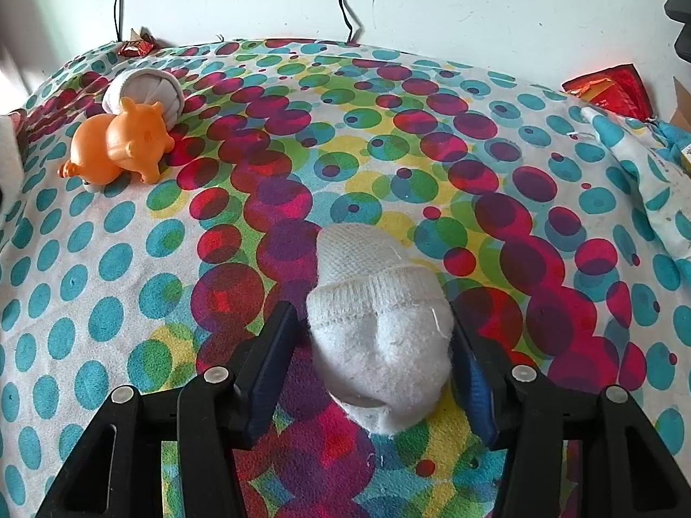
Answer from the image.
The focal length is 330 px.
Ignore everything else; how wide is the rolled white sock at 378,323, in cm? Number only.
4.3
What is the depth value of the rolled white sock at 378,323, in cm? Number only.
9.1
